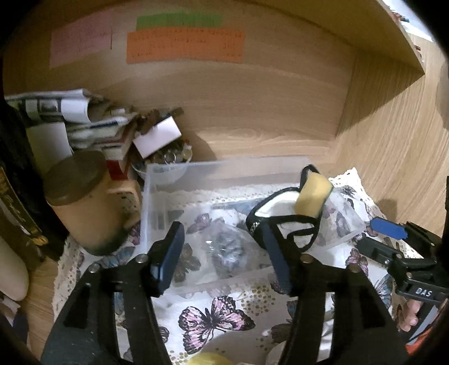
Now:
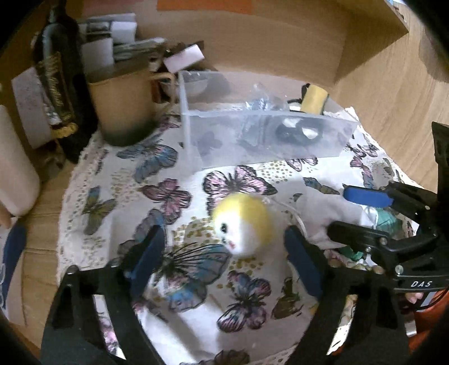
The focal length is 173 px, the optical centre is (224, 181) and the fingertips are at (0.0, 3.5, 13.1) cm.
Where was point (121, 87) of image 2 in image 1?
[79, 212]
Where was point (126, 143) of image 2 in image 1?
[99, 254]
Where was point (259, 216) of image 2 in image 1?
out of view
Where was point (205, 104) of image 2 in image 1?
[184, 193]
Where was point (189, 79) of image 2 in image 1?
[162, 169]
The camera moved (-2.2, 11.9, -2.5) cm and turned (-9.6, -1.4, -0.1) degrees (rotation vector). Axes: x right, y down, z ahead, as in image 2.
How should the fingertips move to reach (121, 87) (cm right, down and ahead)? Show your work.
Match in image 1: (79, 212)
Lens distortion: too large to triangulate
Depth ~ 15.3 cm
Right of the camera ~ -12.0 cm
Down from the camera ~ -11.0 cm
Offset = (right, down, depth) - fingertips = (-12.0, -11.0, 15.3) - (0.0, 3.5, 13.1) = (-12.0, -14.5, 2.2) cm
Would closing now pinch that exact spot? no
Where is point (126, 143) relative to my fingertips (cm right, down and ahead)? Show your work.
Match in image 1: (99, 254)
Lens distortion: too large to triangulate
Depth ~ 21.1 cm
Right of the camera ~ -13.8 cm
Down from the camera ~ -5.4 cm
Offset = (right, down, depth) - fingertips = (-13.8, -5.4, 21.1) - (0.0, 3.5, 13.1) = (-13.8, -8.9, 8.0) cm
Would closing now pinch that exact spot? no
